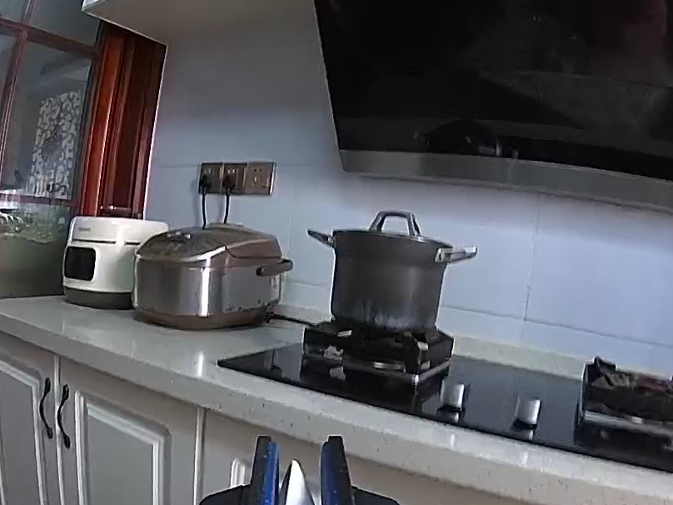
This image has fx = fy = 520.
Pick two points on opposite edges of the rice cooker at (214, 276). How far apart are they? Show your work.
Actual span ≈ 33.5 cm
Edge pixels: (134, 276), (284, 276)
Span in the image = 284 - 134 = 150 px
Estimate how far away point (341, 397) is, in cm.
68.1
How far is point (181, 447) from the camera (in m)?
0.767
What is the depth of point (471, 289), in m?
1.082
